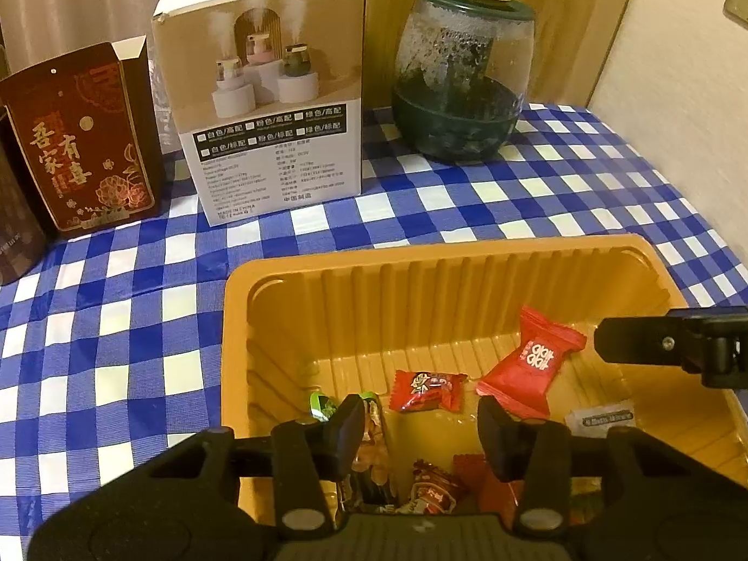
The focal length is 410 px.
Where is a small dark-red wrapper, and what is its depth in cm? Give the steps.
Location: (413, 391)
Endpoints: (392, 390), (461, 394)
Size in the image = √((461 - 392)² + (394 - 390)²) = 69 px
Real size ≈ 4.1 cm
Depth = focal length × real size / size in the image = 410 × 4.1 / 69 = 24.4 cm
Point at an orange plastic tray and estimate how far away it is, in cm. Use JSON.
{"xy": [329, 322], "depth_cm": 23.0}
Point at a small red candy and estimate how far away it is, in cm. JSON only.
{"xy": [519, 382], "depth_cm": 23.3}
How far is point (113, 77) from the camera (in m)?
0.18
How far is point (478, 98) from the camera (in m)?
0.32
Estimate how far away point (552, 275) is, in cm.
25.1
